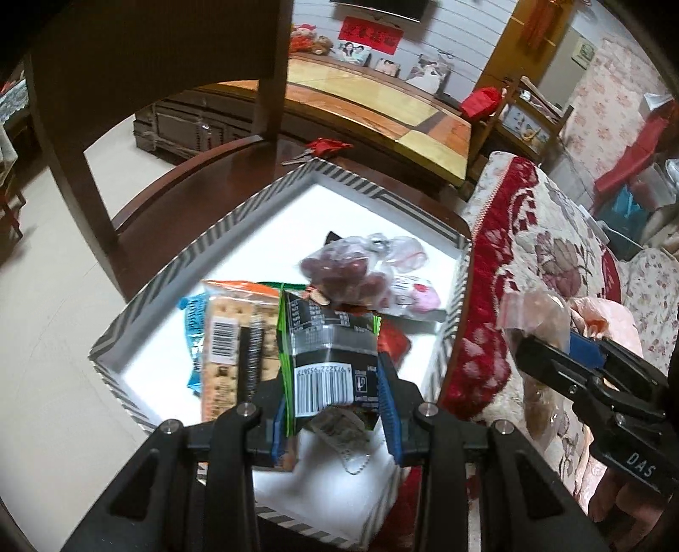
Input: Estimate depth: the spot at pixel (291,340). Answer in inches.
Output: 4.0 inches
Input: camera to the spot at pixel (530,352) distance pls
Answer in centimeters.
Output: 10.3 centimeters
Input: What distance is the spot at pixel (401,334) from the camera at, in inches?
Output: 8.0 inches
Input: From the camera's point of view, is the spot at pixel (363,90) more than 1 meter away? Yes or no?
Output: No
